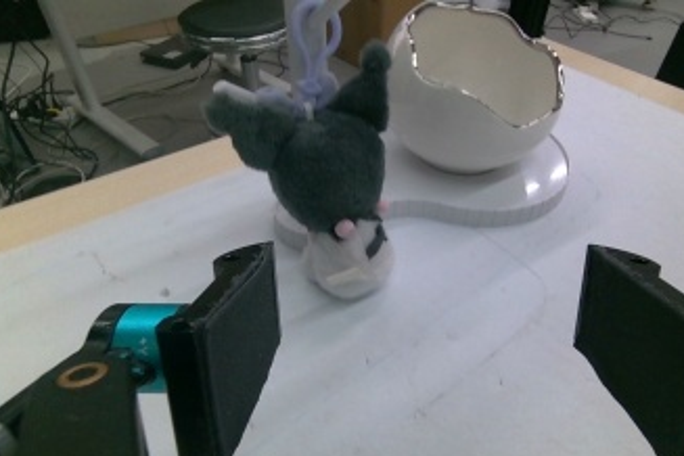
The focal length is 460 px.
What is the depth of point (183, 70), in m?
1.926
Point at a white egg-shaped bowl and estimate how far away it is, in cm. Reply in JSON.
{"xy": [475, 78], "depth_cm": 37.4}
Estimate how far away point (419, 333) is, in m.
0.256
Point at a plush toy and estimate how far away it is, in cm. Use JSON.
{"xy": [308, 143], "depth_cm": 21.6}
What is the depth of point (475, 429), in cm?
21.8
